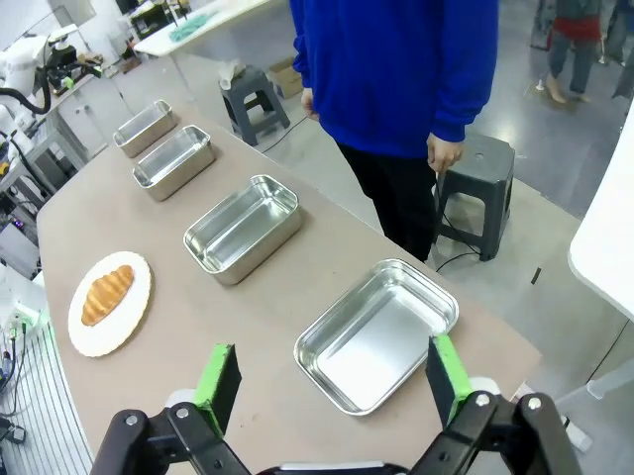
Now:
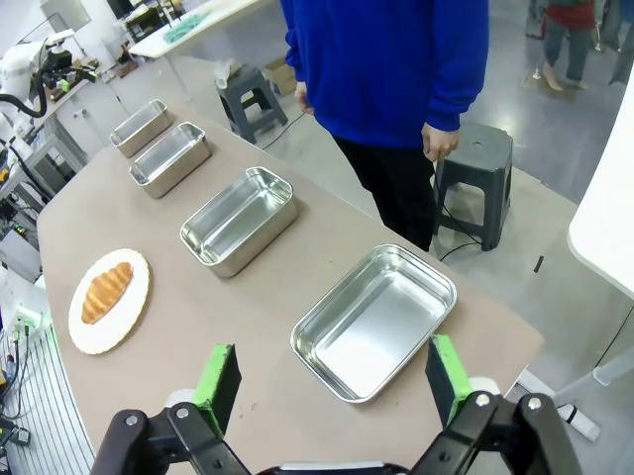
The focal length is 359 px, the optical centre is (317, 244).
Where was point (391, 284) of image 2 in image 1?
[394, 298]
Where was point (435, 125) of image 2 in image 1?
[440, 135]
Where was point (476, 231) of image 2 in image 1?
[475, 241]
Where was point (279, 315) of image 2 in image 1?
[282, 324]
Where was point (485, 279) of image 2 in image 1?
[483, 289]
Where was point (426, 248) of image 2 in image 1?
[424, 257]
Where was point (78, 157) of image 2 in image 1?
[79, 153]
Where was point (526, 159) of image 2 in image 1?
[526, 171]
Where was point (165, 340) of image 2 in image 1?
[167, 346]
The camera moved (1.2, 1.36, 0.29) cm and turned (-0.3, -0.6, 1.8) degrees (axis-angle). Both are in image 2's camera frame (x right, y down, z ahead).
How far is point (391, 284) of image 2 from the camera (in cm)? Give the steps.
Match in image 1: (394, 298)
Lens distortion: small
Without the rotation = (394, 298) rotated by (0.3, 0.6, -1.8) degrees = (400, 294)
Disparity in y = 294 − 284 = 10 px
Pixels from centre = 294 − 244 = 50 px
Depth = (focal length × move down − pixels from centre × move ahead) ÷ disparity = (359 × 1.36 − 50 × 0.29) ÷ 10 = (488.24 − 14.5) ÷ 10 = 473.74 ÷ 10 = 47.4 cm
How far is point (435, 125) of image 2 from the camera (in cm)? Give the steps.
Match in image 1: (440, 135)
Lens distortion: too large to triangulate
Estimated depth ≈ 71.2 cm
